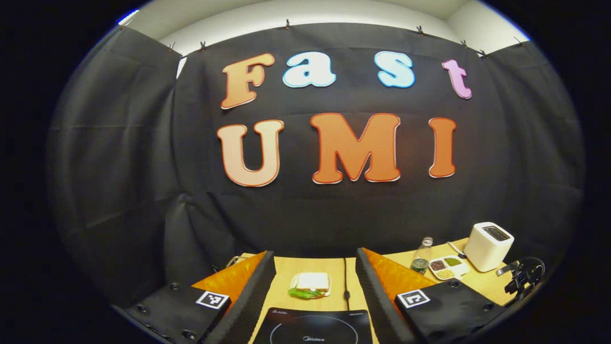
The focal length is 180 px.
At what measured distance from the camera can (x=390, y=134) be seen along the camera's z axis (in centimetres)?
64.0

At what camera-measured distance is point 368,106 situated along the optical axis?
64.1 centimetres

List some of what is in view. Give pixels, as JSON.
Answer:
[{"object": "cooktop", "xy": [313, 339]}]

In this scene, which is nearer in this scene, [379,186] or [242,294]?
[242,294]

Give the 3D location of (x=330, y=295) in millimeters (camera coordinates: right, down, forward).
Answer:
(76, 454, 454)

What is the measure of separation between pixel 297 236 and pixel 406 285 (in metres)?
0.74

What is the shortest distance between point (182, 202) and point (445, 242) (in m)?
1.36

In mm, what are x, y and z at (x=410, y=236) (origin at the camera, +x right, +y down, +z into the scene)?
(480, 340, 683)

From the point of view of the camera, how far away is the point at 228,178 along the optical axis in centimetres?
77.9

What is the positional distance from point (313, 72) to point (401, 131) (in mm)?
458

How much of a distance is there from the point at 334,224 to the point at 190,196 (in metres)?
0.70

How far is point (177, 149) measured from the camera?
727 mm

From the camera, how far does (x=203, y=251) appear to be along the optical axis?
77.9 centimetres

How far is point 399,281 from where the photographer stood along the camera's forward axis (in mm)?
81

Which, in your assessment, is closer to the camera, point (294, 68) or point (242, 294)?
point (242, 294)

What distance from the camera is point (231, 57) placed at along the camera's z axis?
2.284 feet

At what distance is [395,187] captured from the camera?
2.193 feet

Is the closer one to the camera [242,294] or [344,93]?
[242,294]
